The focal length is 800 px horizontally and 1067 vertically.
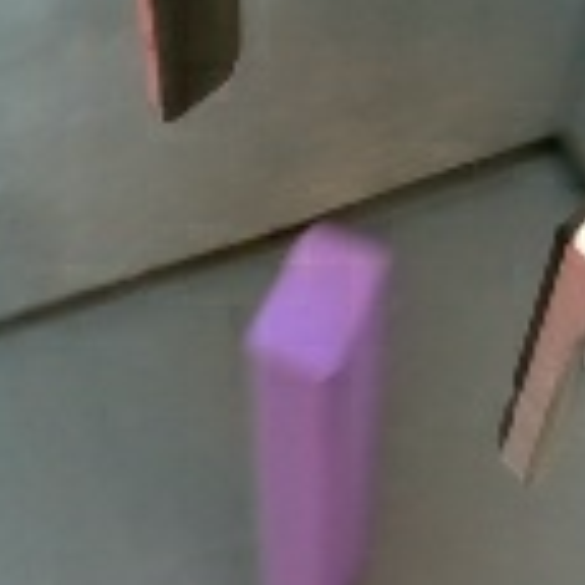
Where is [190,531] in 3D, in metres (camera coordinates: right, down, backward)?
(-0.034, 0.061, -0.266)

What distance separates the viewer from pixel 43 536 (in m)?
0.265

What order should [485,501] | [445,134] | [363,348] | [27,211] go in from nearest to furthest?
[363,348] < [485,501] < [27,211] < [445,134]

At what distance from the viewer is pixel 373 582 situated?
0.255 metres

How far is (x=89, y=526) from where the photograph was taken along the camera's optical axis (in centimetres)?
26.7

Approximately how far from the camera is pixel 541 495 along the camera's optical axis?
0.272 meters

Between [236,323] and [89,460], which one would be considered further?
[236,323]

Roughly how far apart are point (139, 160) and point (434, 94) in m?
0.129

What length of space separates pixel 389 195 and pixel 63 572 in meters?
0.184

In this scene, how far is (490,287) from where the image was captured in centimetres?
32.6

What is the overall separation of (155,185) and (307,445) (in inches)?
6.34

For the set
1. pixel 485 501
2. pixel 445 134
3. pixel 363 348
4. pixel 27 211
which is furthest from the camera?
pixel 445 134

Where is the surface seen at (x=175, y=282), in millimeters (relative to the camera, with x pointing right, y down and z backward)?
(-48, -3, -330)

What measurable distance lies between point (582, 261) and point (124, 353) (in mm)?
232

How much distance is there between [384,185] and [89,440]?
0.150m

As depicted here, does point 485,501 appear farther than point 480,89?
No

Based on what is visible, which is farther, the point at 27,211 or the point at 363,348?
the point at 27,211

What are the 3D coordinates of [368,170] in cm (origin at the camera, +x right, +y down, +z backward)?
(3.3, -3.9, -34.8)

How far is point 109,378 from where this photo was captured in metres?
0.302

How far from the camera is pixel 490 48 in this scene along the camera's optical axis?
0.359 metres

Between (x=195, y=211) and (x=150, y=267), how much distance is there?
0.025 meters

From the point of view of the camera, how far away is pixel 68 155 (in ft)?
1.030

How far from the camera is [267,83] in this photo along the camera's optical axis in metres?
0.334
